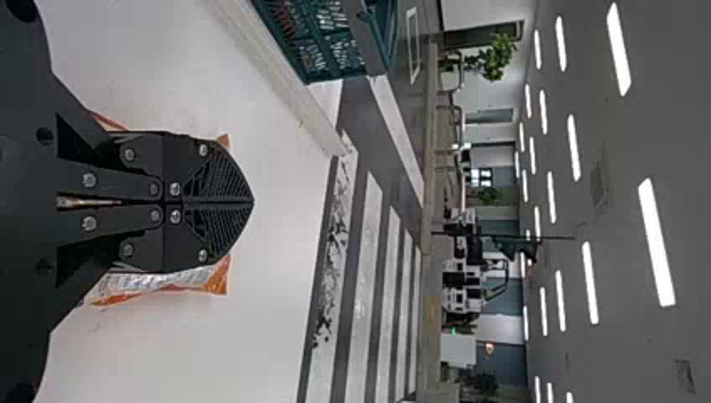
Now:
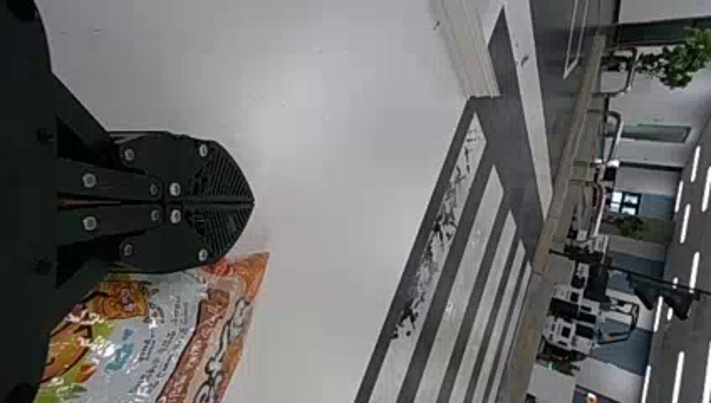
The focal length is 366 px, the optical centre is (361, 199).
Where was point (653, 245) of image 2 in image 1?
[508, 208]
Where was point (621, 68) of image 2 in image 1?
[454, 68]
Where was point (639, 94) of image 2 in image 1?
[471, 88]
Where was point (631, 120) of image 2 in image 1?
[471, 108]
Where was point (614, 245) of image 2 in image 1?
[481, 215]
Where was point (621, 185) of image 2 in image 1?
[476, 163]
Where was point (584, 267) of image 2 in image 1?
[462, 240]
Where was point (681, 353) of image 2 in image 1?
[542, 288]
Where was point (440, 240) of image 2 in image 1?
[336, 248]
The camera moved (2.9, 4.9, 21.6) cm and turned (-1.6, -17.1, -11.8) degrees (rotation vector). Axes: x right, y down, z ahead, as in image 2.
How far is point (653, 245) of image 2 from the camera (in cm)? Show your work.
Match in image 1: (508, 208)
Lens distortion: small
Without the rotation = (508, 208) rotated by (1.6, 17.1, 11.8) degrees = (651, 247)
Disparity in x = 651 − 653 = -2 px, too small to triangulate
Estimated depth ≈ 1162.2 cm
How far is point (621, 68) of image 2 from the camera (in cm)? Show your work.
Match in image 1: (454, 68)
Lens distortion: small
Without the rotation = (454, 68) rotated by (1.6, 17.1, 11.8) degrees = (617, 74)
Disparity in y = 74 − 68 = 6 px, too small to triangulate
Estimated depth ≈ 713.3 cm
